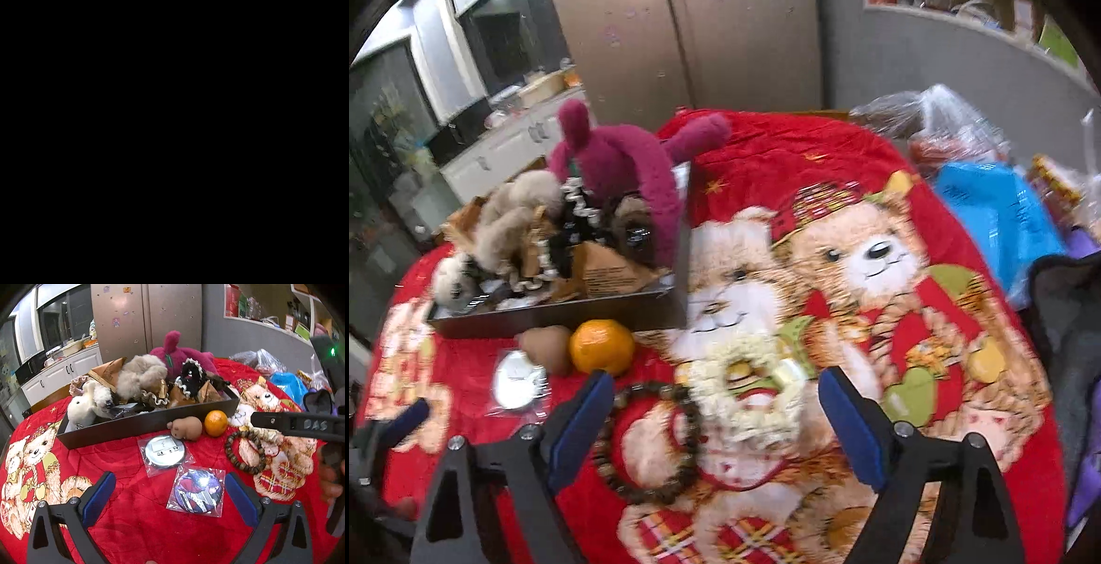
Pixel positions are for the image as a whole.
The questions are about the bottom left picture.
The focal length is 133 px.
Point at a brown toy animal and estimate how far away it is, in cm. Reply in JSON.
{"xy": [186, 427], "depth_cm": 17.5}
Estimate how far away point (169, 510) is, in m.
0.128
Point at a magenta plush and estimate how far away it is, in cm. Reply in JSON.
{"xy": [172, 349], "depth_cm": 22.5}
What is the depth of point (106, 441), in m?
0.193
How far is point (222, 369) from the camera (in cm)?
35.5
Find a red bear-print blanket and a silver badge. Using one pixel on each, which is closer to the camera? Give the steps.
Red bear-print blanket: at (128, 520), depth ≈ 11.9 cm
Silver badge: at (164, 454), depth ≈ 17.3 cm
Comparison: 11.9 < 17.3
Answer: red bear-print blanket
